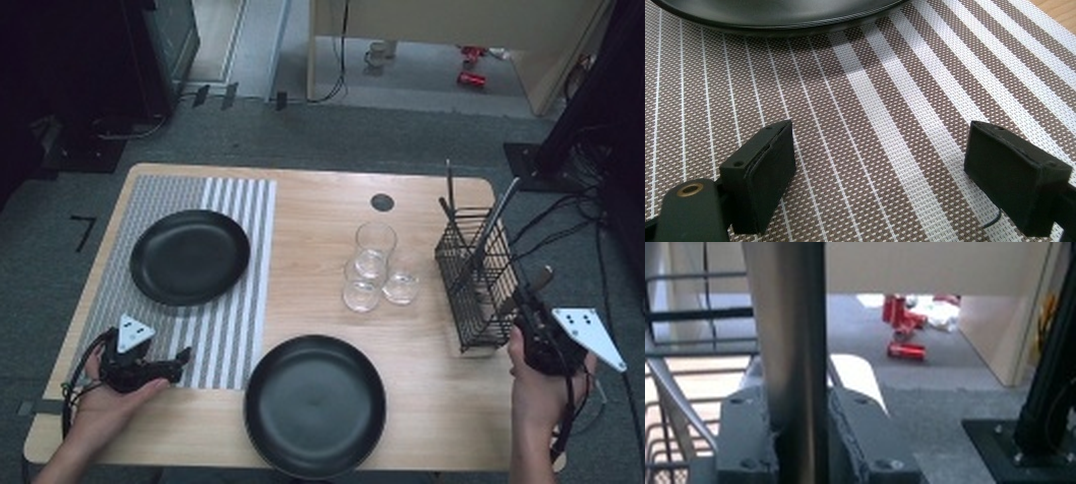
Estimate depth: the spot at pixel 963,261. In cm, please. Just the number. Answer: 171
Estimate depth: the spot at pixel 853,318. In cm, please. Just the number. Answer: 242
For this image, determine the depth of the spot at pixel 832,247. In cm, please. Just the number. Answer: 162
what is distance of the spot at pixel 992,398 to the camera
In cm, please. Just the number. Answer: 184
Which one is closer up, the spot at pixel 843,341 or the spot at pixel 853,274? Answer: spot at pixel 853,274
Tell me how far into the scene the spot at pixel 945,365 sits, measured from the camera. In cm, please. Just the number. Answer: 204
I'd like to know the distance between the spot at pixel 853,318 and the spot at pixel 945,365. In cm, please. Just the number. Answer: 56
